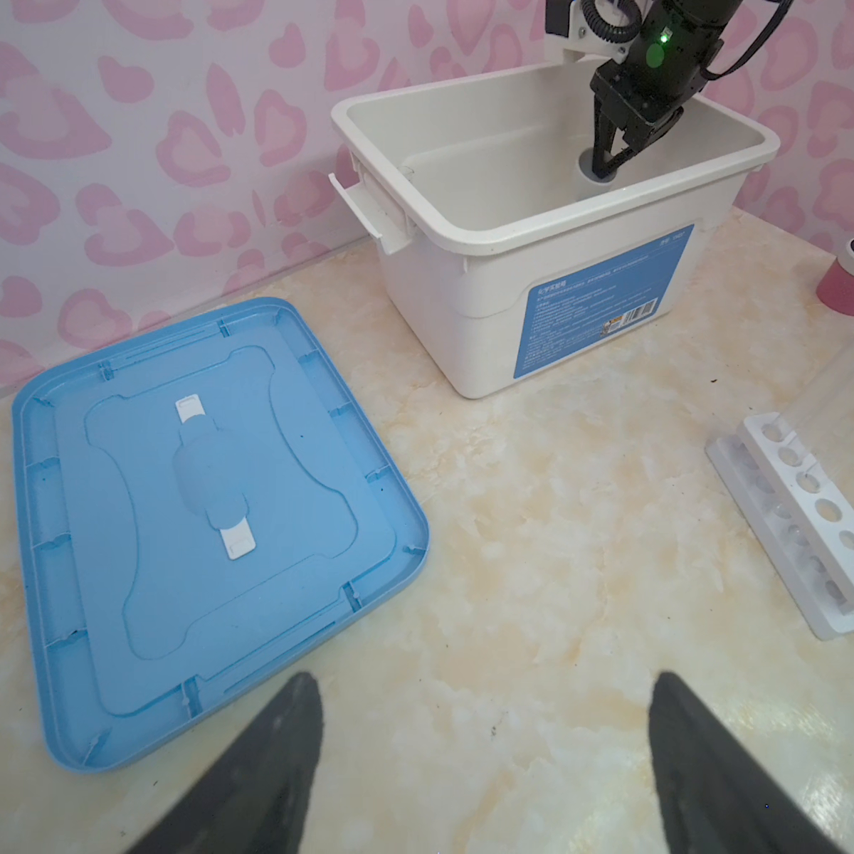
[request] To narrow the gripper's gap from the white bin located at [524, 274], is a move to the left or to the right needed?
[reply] right
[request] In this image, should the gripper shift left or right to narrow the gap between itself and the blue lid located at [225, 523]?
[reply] left
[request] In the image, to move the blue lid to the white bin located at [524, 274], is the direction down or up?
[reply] up
